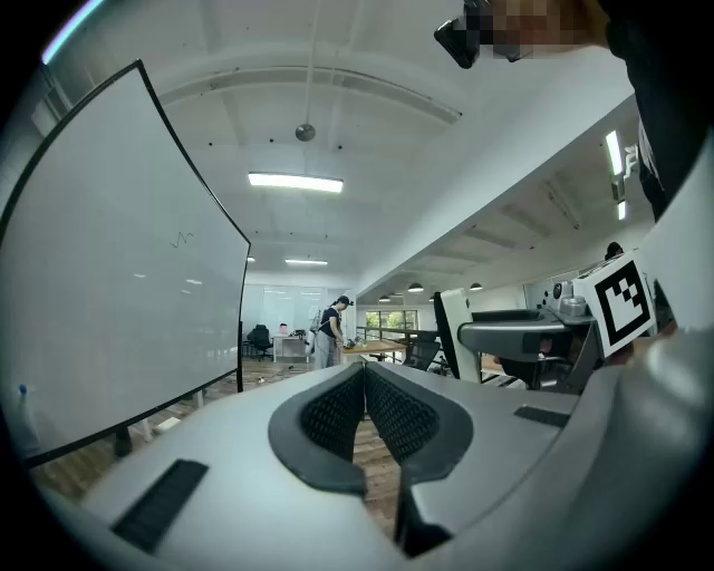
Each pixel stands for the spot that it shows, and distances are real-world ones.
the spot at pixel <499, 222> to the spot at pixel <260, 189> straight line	569.7 cm
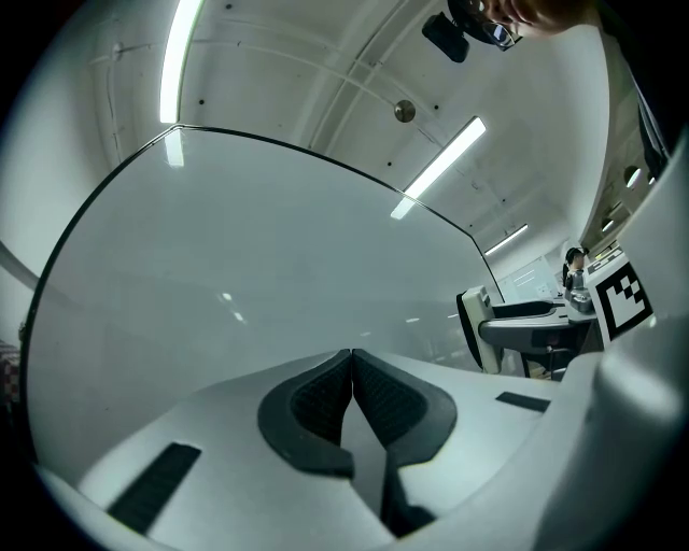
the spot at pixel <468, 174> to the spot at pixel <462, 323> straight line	359.4 cm
